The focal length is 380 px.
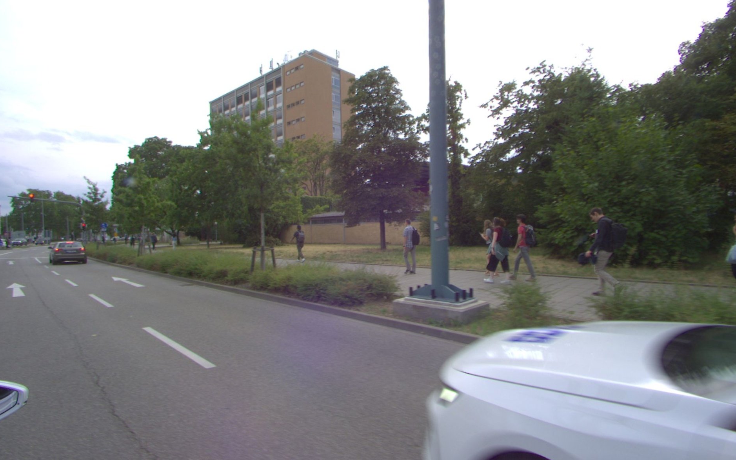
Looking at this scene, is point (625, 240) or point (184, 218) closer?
point (625, 240)

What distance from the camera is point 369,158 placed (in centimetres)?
2191

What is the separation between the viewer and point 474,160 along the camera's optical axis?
26.6 meters

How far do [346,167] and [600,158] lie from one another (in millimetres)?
14218

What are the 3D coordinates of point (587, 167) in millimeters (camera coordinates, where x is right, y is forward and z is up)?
(7310, 12819, 2006)

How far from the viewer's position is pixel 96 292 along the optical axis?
1125 centimetres

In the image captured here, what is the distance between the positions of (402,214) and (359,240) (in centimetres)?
1598

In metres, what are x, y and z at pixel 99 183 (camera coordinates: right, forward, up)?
(-22.48, 32.36, 3.72)

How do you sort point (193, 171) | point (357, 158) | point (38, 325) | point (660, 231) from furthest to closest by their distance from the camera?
1. point (193, 171)
2. point (357, 158)
3. point (660, 231)
4. point (38, 325)

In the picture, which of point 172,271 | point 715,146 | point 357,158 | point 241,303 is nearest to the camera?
point 241,303

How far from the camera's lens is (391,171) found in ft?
76.8

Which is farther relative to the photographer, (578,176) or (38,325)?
(578,176)

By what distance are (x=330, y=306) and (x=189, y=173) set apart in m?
29.3

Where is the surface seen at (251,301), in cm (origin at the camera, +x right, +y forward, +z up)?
(-285, 939, -169)

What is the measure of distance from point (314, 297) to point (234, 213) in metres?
27.7

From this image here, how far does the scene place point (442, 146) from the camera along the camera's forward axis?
690 cm

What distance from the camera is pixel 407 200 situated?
22597 millimetres

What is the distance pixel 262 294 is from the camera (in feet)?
32.5

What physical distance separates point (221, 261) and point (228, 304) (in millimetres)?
4845

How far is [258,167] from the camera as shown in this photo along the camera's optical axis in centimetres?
1186

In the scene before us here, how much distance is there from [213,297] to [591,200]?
1182 cm

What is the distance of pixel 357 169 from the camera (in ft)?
73.1
